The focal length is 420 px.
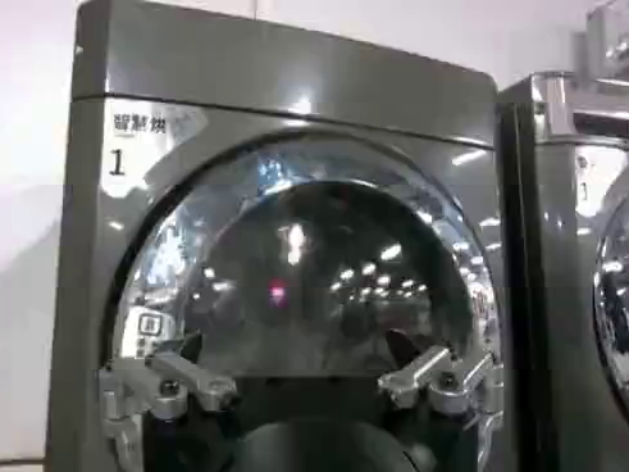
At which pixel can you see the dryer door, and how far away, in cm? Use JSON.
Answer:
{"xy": [304, 282], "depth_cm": 61.3}

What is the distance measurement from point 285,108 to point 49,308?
0.948m

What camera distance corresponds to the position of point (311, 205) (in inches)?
23.75

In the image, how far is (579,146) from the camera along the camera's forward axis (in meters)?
0.800

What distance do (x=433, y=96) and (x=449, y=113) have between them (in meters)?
0.038

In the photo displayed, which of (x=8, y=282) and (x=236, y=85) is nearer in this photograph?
(x=236, y=85)

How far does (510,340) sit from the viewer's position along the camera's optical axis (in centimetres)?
77.3

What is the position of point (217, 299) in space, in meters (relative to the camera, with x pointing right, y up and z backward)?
(-0.130, -0.084, -0.554)

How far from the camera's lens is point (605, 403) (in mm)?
767

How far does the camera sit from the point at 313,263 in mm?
621

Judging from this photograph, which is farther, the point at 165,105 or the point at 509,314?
the point at 509,314

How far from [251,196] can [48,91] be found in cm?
102.2

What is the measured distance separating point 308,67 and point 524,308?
0.555 metres

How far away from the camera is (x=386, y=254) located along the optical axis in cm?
65.6

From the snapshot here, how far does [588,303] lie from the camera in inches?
29.92

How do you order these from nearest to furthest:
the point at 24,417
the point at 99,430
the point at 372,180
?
the point at 99,430, the point at 372,180, the point at 24,417

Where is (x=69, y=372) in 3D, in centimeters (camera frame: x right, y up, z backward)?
(-27.6, -15.4, -45.1)

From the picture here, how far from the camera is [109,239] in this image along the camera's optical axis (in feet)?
1.563
